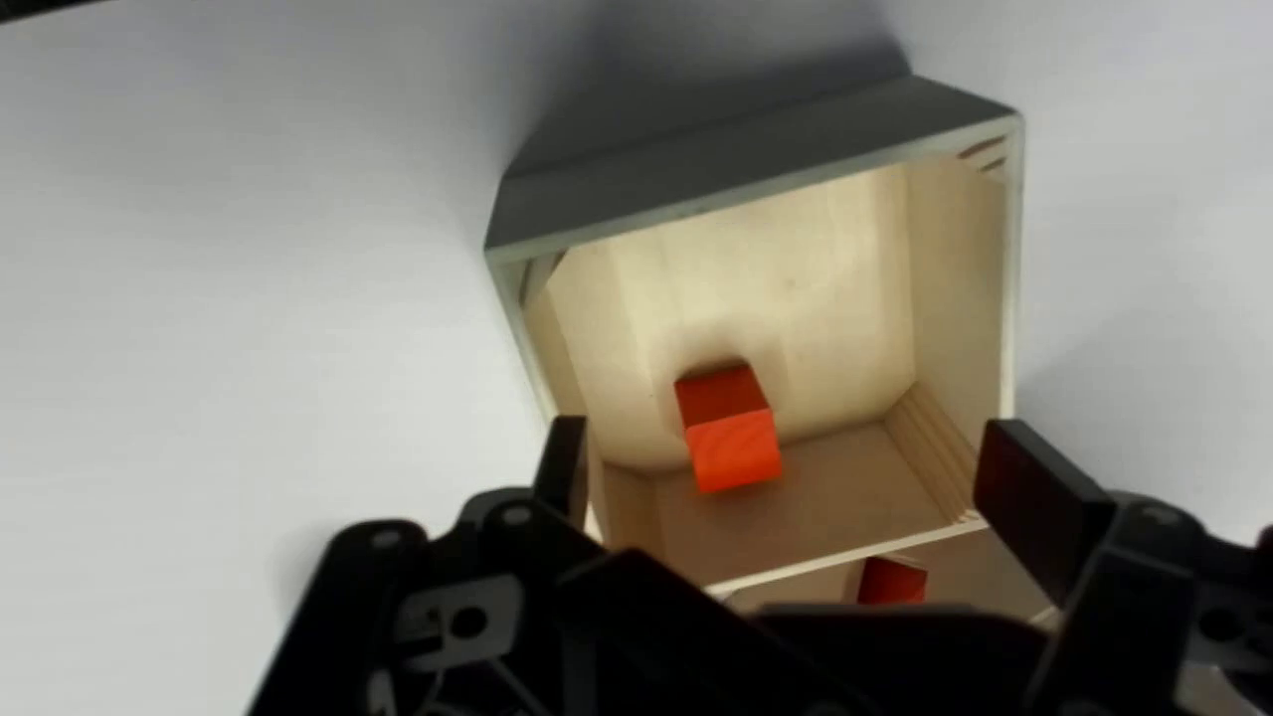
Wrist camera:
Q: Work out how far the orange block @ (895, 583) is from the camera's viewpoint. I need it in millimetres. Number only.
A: 274
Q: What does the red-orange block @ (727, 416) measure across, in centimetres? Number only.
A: 3.0
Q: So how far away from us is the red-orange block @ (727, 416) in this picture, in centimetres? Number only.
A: 24.7
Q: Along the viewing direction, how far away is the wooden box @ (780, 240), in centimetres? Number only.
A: 24.5
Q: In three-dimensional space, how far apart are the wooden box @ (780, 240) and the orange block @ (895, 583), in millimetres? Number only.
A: 137
